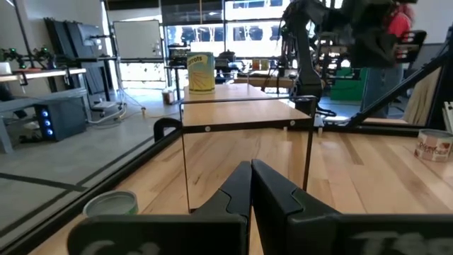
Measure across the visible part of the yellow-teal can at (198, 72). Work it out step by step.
True size ≈ 6.0 cm
Opposite edges: (188, 72), (214, 72)
Size in pixels = 214 − 188 = 26 px
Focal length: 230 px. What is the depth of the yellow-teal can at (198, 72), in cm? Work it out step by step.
Depth = focal length × true size ÷ size in pixels = 230 × 6.0 ÷ 26 = 53.1 cm
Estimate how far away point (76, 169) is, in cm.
225.6
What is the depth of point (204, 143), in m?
0.649
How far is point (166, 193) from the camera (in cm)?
42.5
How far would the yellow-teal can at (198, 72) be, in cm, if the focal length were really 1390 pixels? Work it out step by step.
Depth = focal length × true size ÷ size in pixels = 1390 × 6.0 ÷ 26 = 320.8 cm
